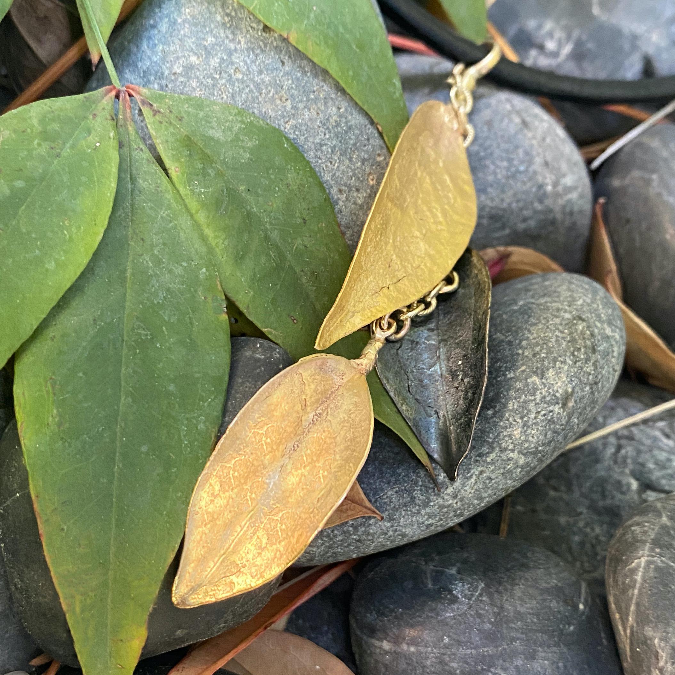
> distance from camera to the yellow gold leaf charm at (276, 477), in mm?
approx. 94 mm
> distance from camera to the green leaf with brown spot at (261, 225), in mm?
approx. 103 mm
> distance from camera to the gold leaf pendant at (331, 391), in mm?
approx. 98 mm
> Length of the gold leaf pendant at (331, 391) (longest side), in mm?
approx. 66 mm
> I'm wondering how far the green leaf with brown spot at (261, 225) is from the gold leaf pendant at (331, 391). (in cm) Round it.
approx. 2 cm
